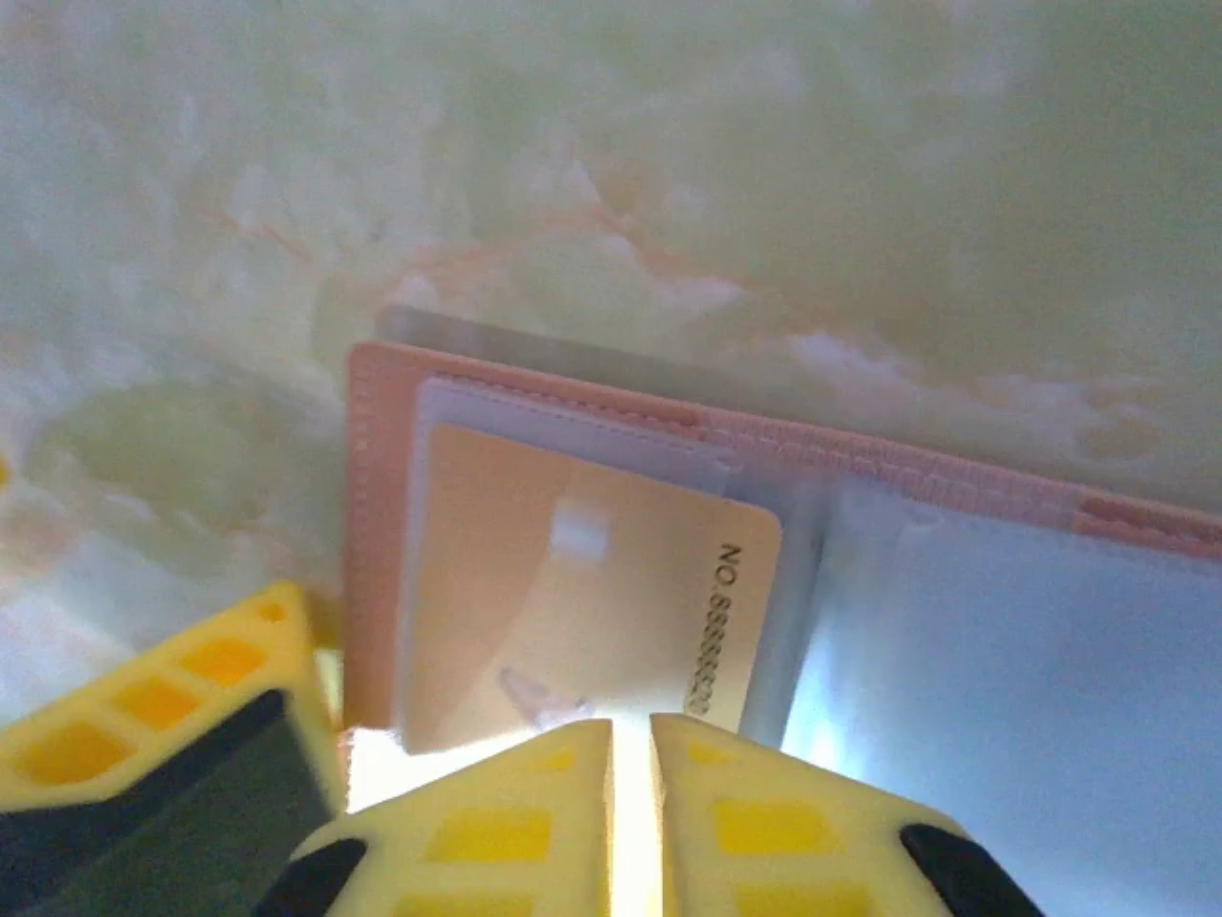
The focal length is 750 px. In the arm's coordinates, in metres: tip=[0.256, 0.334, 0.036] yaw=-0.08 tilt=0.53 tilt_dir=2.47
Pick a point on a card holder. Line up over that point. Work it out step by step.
Card holder: pixel (375, 535)
Going straight down, the gripper lands at: (667, 709)
Gap right in the image ≈ -0.055 m
Gap up in the image ≈ 0.020 m
Image right, in the arm's axes = (cos(yaw), sin(yaw)) = (cos(-0.08), sin(-0.08)) = (0.997, -0.080)
Image up, in the arm's axes = (-sin(yaw), cos(yaw)) = (0.080, 0.997)
Move = gap right × image right + gap up × image up = -0.055 × (0.997, -0.080) + 0.020 × (0.080, 0.997) = (-0.053, 0.024) m
New position = tip + move = (0.256, 0.334) + (-0.053, 0.024) = (0.203, 0.358) m
Distance to move = √((-0.053)² + 0.024²) = 0.058 m
Lined up before the move (within 0.02 m)? 0.058 ≥ 0.02, so no
